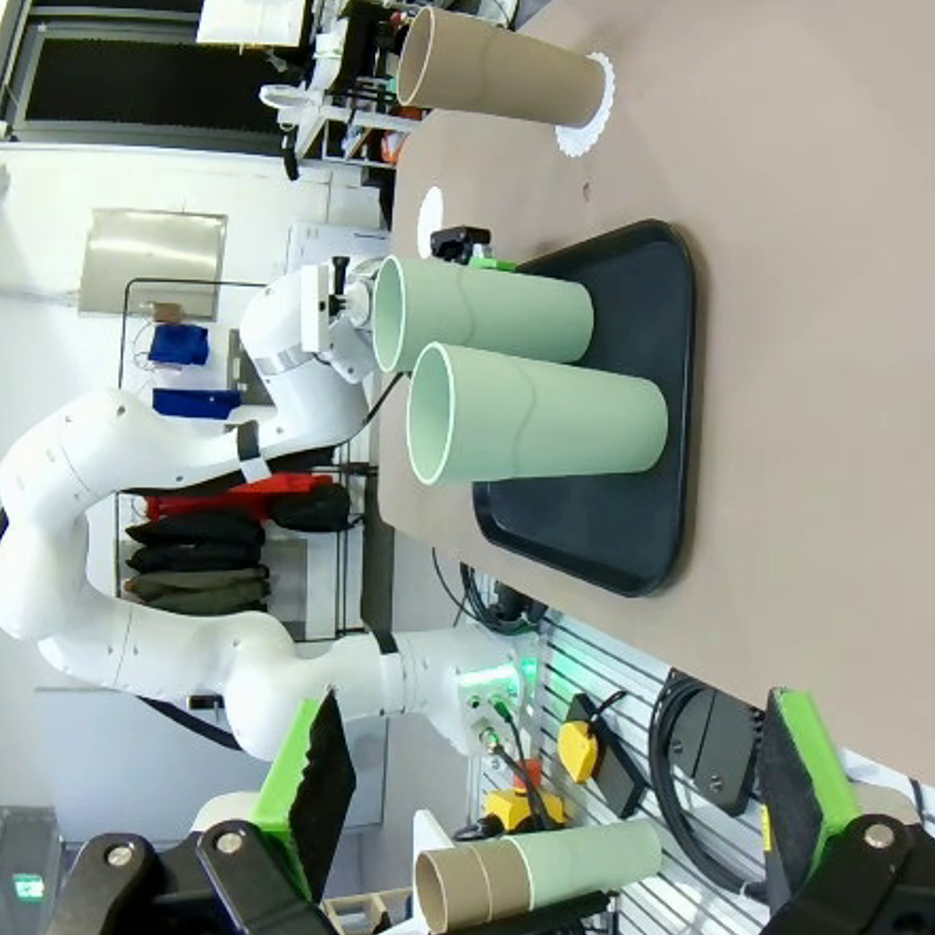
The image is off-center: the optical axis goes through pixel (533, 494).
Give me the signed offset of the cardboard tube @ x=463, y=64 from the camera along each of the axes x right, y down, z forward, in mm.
-56, -329, 511
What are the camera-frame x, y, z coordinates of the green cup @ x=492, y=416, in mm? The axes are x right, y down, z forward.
-26, -49, 441
